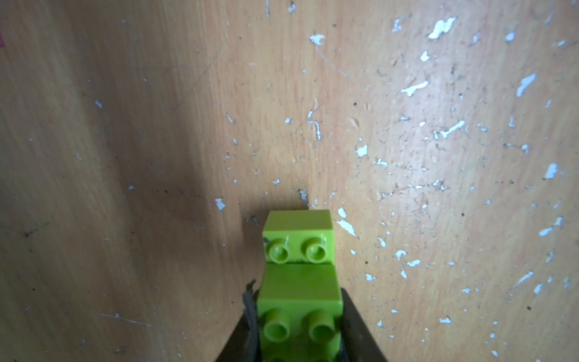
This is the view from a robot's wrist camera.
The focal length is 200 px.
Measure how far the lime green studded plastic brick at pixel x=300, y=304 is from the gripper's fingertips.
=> about 29 mm
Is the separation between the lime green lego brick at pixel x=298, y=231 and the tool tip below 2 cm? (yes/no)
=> no
